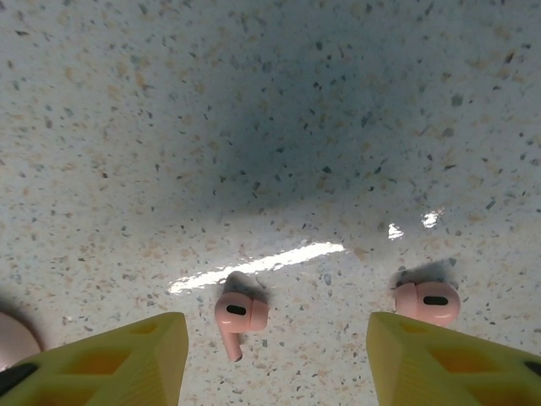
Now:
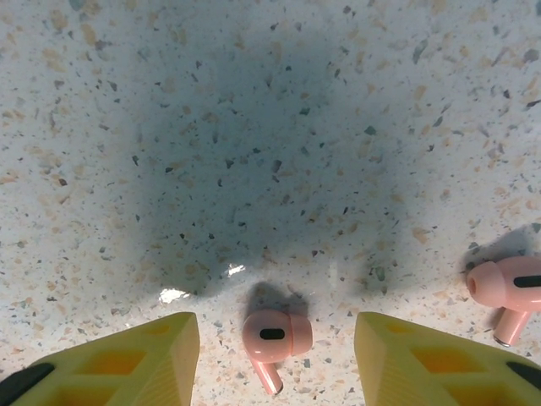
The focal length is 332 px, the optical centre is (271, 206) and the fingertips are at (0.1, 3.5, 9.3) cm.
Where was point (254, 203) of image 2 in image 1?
[237, 210]
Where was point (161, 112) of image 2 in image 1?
[180, 137]
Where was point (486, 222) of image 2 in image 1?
[412, 251]
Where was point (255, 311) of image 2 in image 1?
[227, 292]
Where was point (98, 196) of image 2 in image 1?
[127, 189]
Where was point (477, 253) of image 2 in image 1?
[405, 275]
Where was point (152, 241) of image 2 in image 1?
[160, 227]
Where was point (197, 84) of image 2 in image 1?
[207, 121]
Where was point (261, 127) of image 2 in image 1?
[248, 156]
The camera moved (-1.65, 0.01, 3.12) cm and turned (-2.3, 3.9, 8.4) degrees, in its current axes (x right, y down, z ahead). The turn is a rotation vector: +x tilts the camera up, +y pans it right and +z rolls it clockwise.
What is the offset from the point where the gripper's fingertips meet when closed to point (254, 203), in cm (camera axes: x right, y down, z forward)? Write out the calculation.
Same point in image 1: (237, 210)
Lens distortion: small
With the camera's turn undone = (237, 210) rotated by (2.3, -3.9, -8.4) degrees = (214, 203)
Shift in x = 214 - 254 = -40 px
Pixels from centre = 214 - 271 = -57 px
Depth = (focal length * move right - pixels from centre * move ahead) / shift = (332 * (-1.65) - (-57) * 3.12) / (-40) = (-547.8 - (-177.84)) / (-40) = -369.96 / (-40) = 9.2 cm
Right of the camera = (x - centre x) * depth / focal length = (254 - 271) * 9.2 / 332 = -0.5 cm
Down from the camera = (y - centre y) * depth / focal length = (203 - 206) * 9.2 / 332 = -0.1 cm
From the fingertips = (right, down, depth) - fingertips = (-0.5, -0.1, 9.2) - (0.1, 3.5, 9.3) = (-0.6, -3.6, -0.1) cm
Is that point where the fingertips would close? no
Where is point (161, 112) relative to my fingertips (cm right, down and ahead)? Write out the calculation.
Same point in image 1: (180, 137)
Lens distortion: small
With the camera's turn undone = (180, 137) rotated by (2.3, -3.9, -8.4) degrees = (144, 138)
Shift in y = 138 - 112 = 26 px
Pixels from centre = 138 - 206 = -68 px
Depth = (focal length * move down - pixels from centre * move ahead) / shift = (332 * 0.01 - (-68) * 3.12) / 26 = (3.32 - (-212.16)) / 26 = 215.48 / 26 = 8.3 cm
Right of the camera = (x - centre x) * depth / focal length = (161 - 271) * 8.3 / 332 = -2.8 cm
Down from the camera = (y - centre y) * depth / focal length = (112 - 206) * 8.3 / 332 = -2.4 cm
From the fingertips = (right, down, depth) - fingertips = (-2.8, -2.4, 8.3) - (0.1, 3.5, 9.3) = (-2.9, -5.9, -1.0) cm
Is that point where the fingertips would close? no
